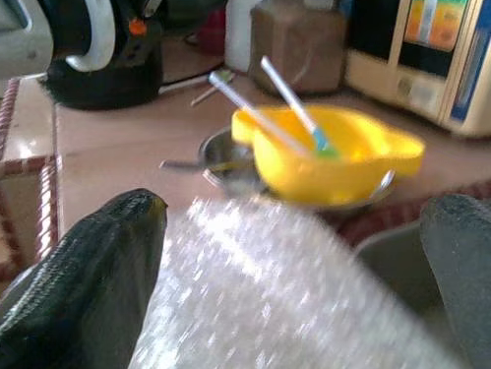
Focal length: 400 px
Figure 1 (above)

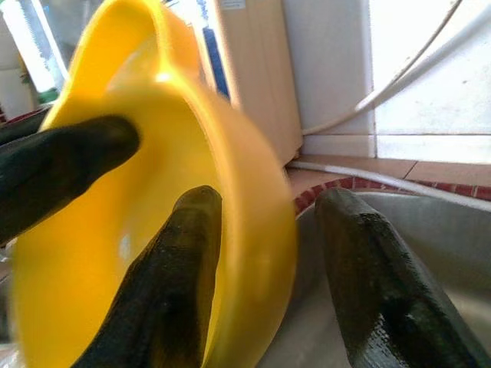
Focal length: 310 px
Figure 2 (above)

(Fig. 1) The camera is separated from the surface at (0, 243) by 44 centimetres.
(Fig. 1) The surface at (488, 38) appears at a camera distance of 36 centimetres.
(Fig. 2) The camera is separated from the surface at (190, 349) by 6 centimetres.
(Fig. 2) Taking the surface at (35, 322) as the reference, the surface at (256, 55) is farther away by 26 centimetres.
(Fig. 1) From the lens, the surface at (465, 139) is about 44 centimetres away.
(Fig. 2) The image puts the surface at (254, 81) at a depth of 40 centimetres.
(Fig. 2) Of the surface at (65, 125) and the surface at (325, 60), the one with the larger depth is the surface at (325, 60).
